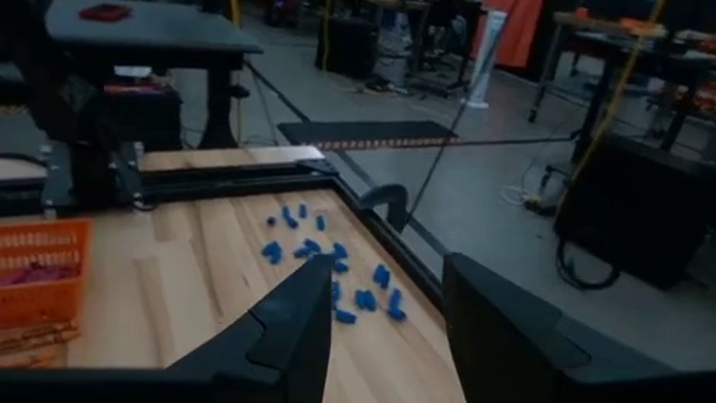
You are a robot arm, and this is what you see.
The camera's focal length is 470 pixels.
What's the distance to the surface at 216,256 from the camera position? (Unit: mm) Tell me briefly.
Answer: The surface at 216,256 sits 584 mm from the camera.
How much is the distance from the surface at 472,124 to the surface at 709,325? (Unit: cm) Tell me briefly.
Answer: distance from the surface at 472,124 to the surface at 709,325 is roughly 245.3 cm
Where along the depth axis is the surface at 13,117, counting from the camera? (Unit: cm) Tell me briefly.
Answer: The camera is separated from the surface at 13,117 by 267.8 cm.
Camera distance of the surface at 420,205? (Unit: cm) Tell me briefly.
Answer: From the viewpoint of this photo, the surface at 420,205 is 260.7 cm away.
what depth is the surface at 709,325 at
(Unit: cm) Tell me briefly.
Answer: The surface at 709,325 has a depth from the camera of 200.6 cm.
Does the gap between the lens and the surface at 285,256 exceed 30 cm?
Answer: Yes.
